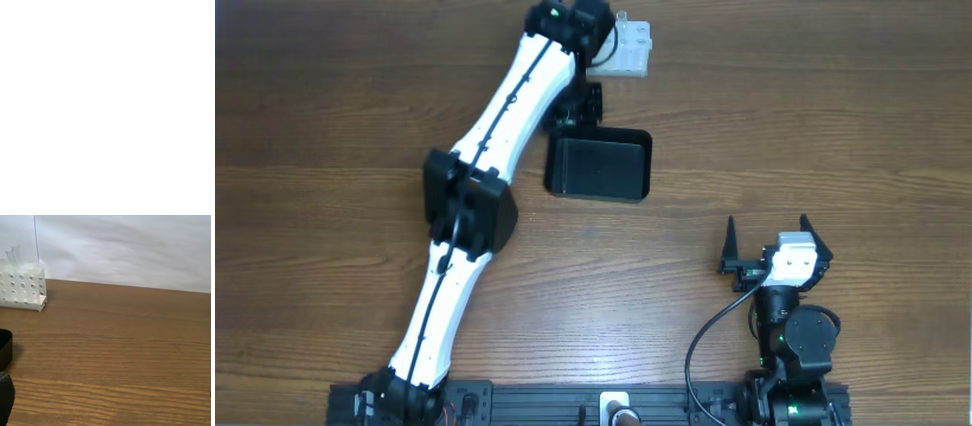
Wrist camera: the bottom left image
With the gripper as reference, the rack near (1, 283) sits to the left.
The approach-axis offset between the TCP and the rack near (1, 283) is 343 mm.
